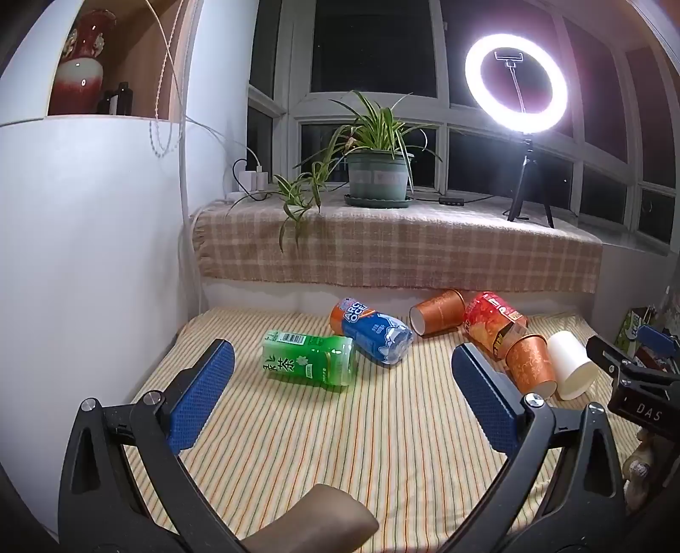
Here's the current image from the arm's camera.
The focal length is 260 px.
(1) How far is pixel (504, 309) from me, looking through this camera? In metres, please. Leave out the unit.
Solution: 0.354
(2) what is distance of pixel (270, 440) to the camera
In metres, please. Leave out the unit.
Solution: 0.236
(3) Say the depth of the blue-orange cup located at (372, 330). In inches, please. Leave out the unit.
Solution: 14.2
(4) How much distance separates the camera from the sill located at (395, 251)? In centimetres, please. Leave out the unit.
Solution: 45.1
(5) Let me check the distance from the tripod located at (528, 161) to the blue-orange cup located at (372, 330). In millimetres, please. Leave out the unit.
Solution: 506
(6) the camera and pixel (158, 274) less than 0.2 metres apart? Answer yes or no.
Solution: no
